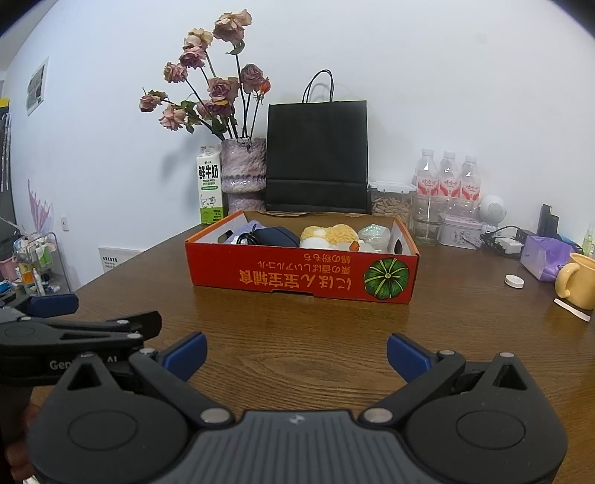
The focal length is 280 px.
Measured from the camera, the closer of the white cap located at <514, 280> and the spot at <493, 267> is the white cap located at <514, 280>.
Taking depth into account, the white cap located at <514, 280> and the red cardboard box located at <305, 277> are 0.387m apart.
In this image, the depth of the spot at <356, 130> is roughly 0.576m.
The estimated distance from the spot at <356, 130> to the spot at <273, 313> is 0.472m.
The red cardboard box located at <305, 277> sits 0.369m from the camera.
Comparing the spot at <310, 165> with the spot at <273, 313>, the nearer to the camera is the spot at <273, 313>.
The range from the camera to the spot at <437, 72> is 0.542m.
